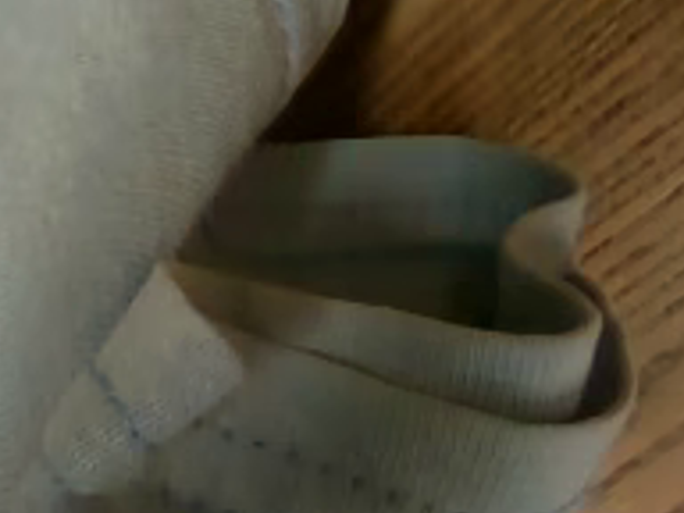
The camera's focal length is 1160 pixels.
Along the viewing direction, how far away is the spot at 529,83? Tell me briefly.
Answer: 16.5 centimetres, roughly.
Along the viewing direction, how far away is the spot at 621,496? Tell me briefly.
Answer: 18.8 centimetres, roughly.
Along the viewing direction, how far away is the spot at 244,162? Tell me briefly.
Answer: 16.8 centimetres, roughly.
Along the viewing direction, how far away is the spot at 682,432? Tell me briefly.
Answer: 18.4 centimetres, roughly.
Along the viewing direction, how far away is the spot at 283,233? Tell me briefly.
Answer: 17.0 centimetres, roughly.
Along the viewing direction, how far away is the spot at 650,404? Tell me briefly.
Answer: 18.2 centimetres, roughly.
